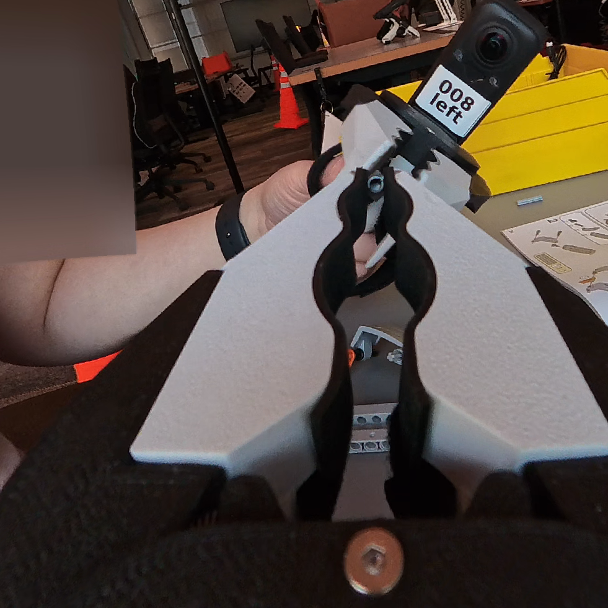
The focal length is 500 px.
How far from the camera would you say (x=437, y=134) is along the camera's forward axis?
263 mm

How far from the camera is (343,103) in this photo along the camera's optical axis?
0.234m

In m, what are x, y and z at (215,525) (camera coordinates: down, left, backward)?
(0.024, 0.009, -0.066)

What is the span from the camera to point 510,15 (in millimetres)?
232

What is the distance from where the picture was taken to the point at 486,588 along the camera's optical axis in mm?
52

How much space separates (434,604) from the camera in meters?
0.052

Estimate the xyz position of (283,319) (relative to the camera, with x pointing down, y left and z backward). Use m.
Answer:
(0.001, 0.002, -0.087)

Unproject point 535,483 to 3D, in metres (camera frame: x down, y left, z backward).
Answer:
(0.021, -0.029, -0.063)

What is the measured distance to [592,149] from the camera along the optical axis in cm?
42.0

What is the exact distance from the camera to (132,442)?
7.4cm

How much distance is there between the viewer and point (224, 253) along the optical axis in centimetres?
35.6

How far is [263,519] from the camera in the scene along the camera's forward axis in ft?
0.208
